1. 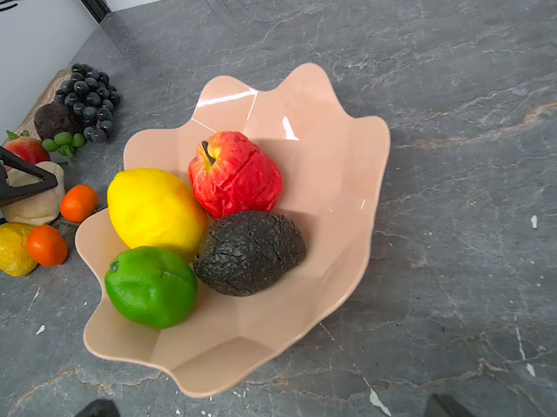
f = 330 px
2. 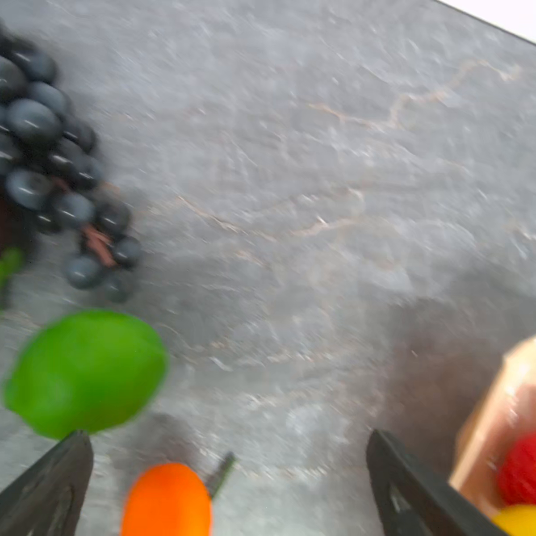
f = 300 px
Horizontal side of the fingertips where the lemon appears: right
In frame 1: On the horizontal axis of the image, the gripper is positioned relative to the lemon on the right.
